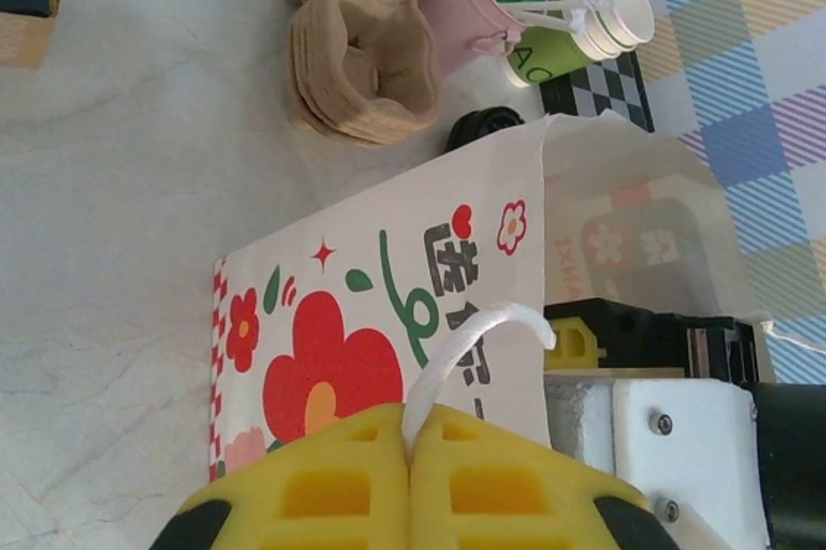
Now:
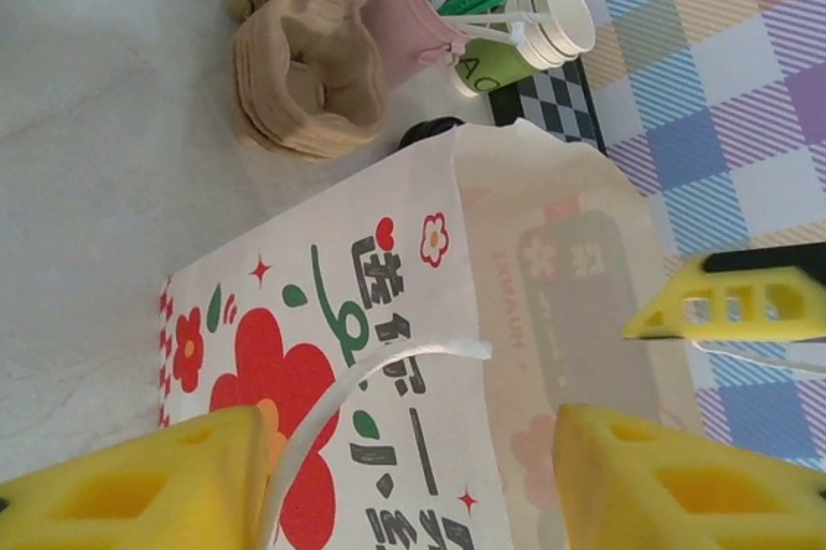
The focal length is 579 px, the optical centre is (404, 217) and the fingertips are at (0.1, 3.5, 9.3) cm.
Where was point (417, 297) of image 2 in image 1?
[490, 285]
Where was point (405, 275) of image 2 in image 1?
[480, 263]
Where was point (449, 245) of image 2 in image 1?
[526, 233]
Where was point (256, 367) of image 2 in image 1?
[314, 350]
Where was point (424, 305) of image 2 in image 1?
[497, 294]
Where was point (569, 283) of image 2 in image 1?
[639, 271]
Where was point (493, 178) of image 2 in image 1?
[562, 164]
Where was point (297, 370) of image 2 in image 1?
[358, 355]
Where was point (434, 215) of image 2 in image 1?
[515, 202]
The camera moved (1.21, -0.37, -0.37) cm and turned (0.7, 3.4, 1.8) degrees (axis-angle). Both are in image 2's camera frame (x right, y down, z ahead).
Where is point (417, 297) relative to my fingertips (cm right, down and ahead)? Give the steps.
In image 1: (490, 285)
Lens distortion: small
With the camera's turn undone = (490, 285) rotated by (-0.7, -3.4, -1.8) degrees = (457, 289)
Disparity in x = 457 - 417 = 40 px
Pixels from centre = 457 - 404 = 53 px
Depth = (focal length * move right - pixels from centre * move ahead) / disparity = (579 * 1.21 - 53 * (-0.37)) / 40 = (700.59 - (-19.61)) / 40 = 720.2 / 40 = 18.0 cm
Right of the camera = (x - centre x) * depth / focal length = (417 - 404) * 18.0 / 579 = 0.4 cm
Down from the camera = (y - centre y) * depth / focal length = (297 - 217) * 18.0 / 579 = 2.5 cm
From the fingertips = (right, down, depth) - fingertips = (0.4, 2.5, 18.0) - (0.1, 3.5, 9.3) = (0.3, -1.0, 8.7) cm
Is that point where the fingertips would close? no
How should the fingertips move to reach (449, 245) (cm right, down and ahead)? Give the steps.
In image 1: (526, 233)
Lens distortion: small
With the camera's turn undone = (526, 233) rotated by (-0.7, -3.4, -1.8) degrees = (491, 237)
Disparity in x = 491 - 449 = 42 px
Pixels from centre = 491 - 404 = 87 px
Depth = (focal length * move right - pixels from centre * move ahead) / disparity = (579 * 1.21 - 87 * (-0.37)) / 42 = (700.59 - (-32.19)) / 42 = 732.78 / 42 = 17.4 cm
Right of the camera = (x - centre x) * depth / focal length = (449 - 404) * 17.4 / 579 = 1.4 cm
Down from the camera = (y - centre y) * depth / focal length = (245 - 217) * 17.4 / 579 = 0.8 cm
From the fingertips = (right, down, depth) - fingertips = (1.4, 0.8, 17.4) - (0.1, 3.5, 9.3) = (1.3, -2.7, 8.1) cm
Is that point where the fingertips would close? no
